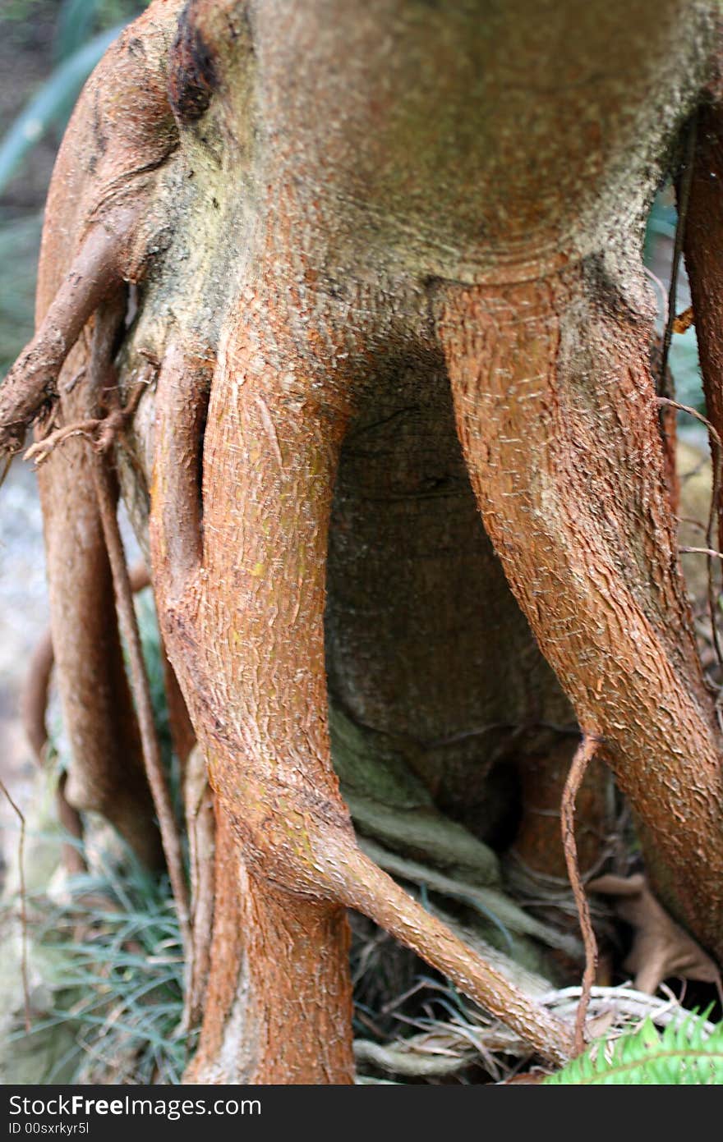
Prompt: How far is the exposed root at 144,697 from me, looking through this camera? Round it.
Response: I'd estimate 100 centimeters.

Prompt: Is the brown dried leaf at 655,937 or the aerial root at 576,881 the nearer one?
Response: The aerial root, by the look of it.

Prompt: Looking at this photo, what's the depth of the clump of grass at 114,977? Round it.
Response: Around 122 centimeters.

Prompt: Any idea how far the clump of grass at 114,977 is from the aerial root at 576,881? Round it.
Response: Estimated: 54 centimeters.

